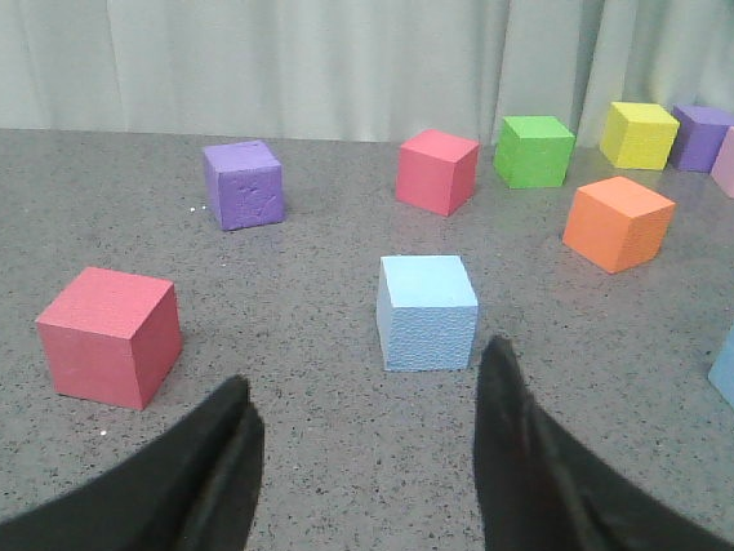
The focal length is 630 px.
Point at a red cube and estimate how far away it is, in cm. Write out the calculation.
Position in the image: (107, 336)
Endpoints: (37, 325), (180, 349)
Size in the image = sqrt((180 - 37)^2 + (349 - 325)^2) = 145 px
Real size ≈ 9.1 cm
Depth = focal length * real size / size in the image = 630 * 9.1 / 145 = 39.5 cm
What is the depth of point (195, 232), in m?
0.572
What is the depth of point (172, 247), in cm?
55.2
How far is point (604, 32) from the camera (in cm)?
71.6
